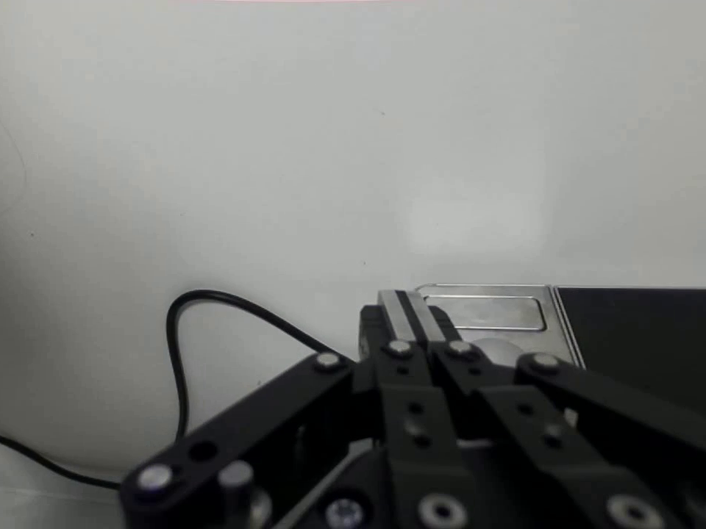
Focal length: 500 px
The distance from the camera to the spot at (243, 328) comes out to thirty-six centimetres.
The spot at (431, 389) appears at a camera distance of ten centimetres.
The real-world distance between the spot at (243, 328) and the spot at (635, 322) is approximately twenty-four centimetres.
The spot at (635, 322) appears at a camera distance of twenty-seven centimetres.
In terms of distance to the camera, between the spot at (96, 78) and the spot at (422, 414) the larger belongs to the spot at (96, 78).
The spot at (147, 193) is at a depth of thirty centimetres.
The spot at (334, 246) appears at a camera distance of thirty-one centimetres.
